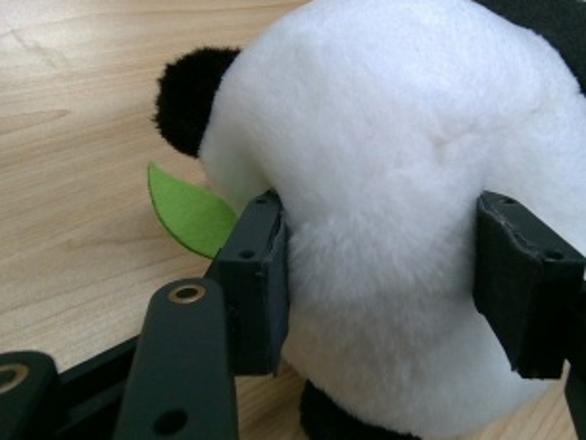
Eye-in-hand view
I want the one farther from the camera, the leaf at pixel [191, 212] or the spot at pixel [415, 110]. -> The leaf at pixel [191, 212]
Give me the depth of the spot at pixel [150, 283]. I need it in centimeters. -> Approx. 15.3 cm
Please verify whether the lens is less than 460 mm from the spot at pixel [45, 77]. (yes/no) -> Yes
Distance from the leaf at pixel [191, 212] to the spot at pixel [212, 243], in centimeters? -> Approx. 1.7 cm
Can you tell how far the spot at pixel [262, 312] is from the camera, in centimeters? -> Approx. 7.7 cm
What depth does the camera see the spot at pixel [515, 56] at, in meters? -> Approx. 0.091 m
